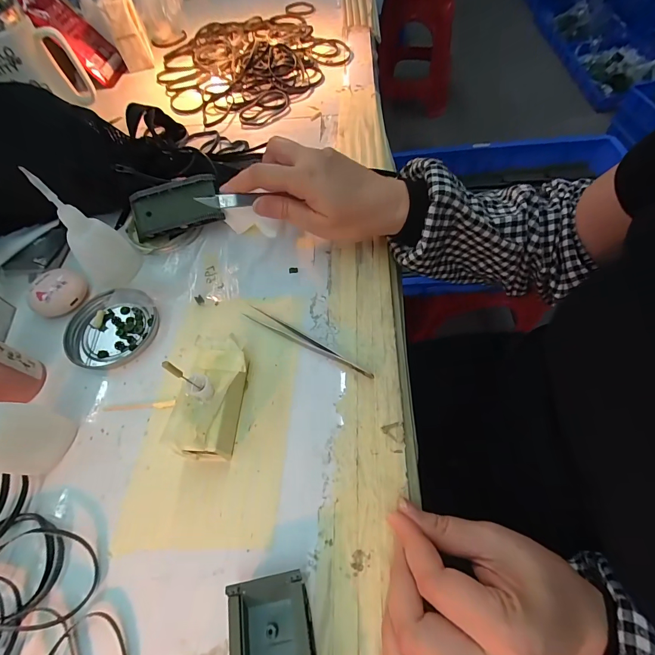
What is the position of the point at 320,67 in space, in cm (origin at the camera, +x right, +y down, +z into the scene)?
(-1.1, -39.4, 51.3)

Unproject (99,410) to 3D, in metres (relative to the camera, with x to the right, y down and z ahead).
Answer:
(-0.181, 0.066, 0.269)

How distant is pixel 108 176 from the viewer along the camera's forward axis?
13.17 inches

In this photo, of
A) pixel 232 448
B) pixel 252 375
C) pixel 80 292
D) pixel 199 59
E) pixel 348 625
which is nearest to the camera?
pixel 348 625

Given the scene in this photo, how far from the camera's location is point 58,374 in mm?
289

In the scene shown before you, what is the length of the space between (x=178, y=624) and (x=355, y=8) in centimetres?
88.2

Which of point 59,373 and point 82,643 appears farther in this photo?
point 59,373

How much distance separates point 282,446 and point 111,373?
0.161 metres

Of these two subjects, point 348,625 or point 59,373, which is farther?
point 59,373

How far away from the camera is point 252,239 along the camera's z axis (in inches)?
13.61

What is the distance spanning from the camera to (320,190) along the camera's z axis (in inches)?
10.80

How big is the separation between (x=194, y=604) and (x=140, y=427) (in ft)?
0.408

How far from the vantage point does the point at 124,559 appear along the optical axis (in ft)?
0.714

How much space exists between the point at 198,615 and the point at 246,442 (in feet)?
0.330

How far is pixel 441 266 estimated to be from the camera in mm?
327

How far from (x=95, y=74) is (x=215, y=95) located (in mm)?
221

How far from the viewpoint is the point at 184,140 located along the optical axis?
0.440m

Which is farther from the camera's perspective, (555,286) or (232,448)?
(555,286)

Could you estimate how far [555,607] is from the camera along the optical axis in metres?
0.166

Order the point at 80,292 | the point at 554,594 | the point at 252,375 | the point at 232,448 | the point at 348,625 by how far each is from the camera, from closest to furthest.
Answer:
the point at 554,594, the point at 348,625, the point at 232,448, the point at 252,375, the point at 80,292

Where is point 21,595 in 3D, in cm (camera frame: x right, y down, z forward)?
(-19.1, 16.7, 21.1)

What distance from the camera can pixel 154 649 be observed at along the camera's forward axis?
0.195 meters

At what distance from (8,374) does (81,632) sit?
18.3 cm
